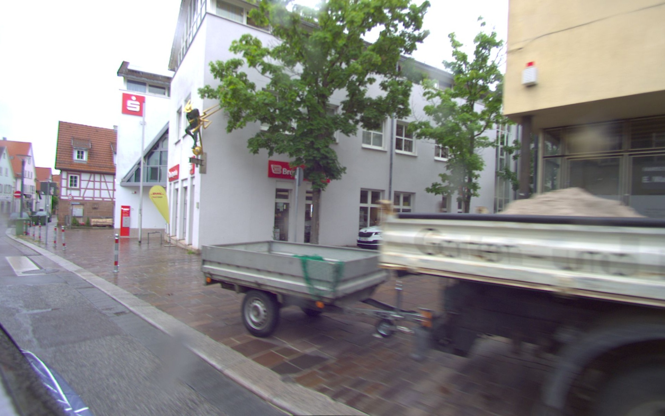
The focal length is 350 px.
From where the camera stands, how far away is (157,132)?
21781 millimetres

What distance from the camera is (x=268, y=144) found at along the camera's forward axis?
1246cm

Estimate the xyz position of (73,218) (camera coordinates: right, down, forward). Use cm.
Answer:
(-2377, 102, 3232)

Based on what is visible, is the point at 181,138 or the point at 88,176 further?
the point at 88,176

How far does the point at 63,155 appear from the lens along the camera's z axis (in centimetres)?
3428

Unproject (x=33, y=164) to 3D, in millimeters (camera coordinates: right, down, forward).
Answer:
(-62204, -8613, 73101)

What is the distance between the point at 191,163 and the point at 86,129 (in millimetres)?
33119

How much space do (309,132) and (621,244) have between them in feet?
31.5

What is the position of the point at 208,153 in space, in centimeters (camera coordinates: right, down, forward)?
(-424, -185, 1231)

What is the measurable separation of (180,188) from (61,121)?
3146cm

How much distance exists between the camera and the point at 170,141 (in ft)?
61.5

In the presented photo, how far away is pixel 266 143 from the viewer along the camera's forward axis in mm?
12252

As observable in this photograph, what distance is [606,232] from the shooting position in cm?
170

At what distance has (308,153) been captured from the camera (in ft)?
38.6

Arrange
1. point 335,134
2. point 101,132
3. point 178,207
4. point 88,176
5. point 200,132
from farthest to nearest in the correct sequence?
1. point 101,132
2. point 88,176
3. point 178,207
4. point 335,134
5. point 200,132

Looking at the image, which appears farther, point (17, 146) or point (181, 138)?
point (17, 146)

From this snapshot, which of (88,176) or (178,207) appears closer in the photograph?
(178,207)

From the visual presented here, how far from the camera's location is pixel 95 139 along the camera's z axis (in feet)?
123

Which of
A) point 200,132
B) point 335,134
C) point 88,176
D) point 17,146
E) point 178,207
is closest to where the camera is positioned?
point 200,132

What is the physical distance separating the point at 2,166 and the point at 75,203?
44.7 m

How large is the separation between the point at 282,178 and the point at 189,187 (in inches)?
146

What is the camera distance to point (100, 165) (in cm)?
3567

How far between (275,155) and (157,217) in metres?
12.2
